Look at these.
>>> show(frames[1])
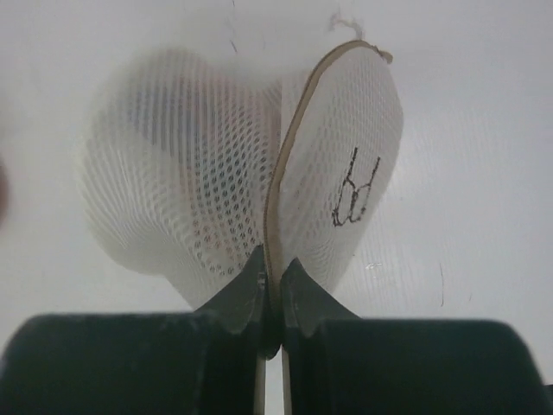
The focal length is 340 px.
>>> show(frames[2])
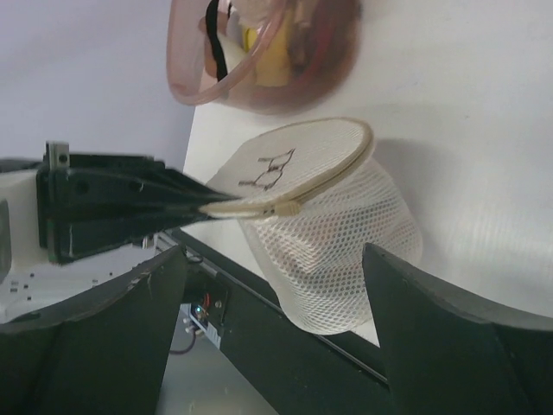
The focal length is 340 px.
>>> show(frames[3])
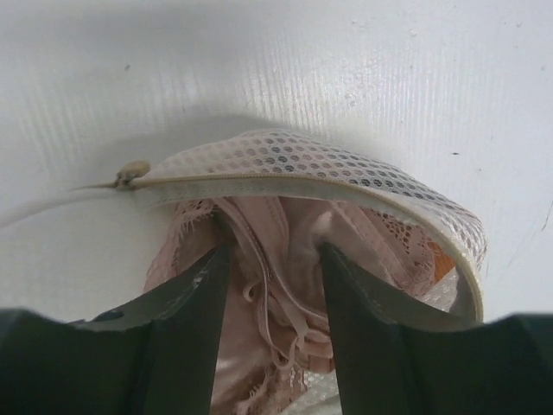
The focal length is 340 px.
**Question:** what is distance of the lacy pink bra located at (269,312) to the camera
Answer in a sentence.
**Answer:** The z-distance from the camera to the lacy pink bra located at (269,312) is 16.1 centimetres.

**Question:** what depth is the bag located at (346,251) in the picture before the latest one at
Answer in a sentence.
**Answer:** The scene depth at the bag located at (346,251) in the picture before the latest one is 26.2 centimetres.

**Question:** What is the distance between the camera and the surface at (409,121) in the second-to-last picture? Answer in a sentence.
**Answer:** The surface at (409,121) in the second-to-last picture has a depth from the camera of 37.7 centimetres.

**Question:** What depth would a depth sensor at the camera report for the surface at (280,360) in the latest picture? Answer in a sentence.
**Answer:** Seen from the camera, the surface at (280,360) in the latest picture lies at a depth of 16.6 centimetres.

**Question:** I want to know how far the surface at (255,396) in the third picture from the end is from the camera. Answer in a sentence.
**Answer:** The depth of the surface at (255,396) in the third picture from the end is 7.1 centimetres.

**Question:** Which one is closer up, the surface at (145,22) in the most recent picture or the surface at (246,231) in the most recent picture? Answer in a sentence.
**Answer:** In the depth comparison of the surface at (145,22) in the most recent picture and the surface at (246,231) in the most recent picture, the closer one is the surface at (246,231) in the most recent picture.

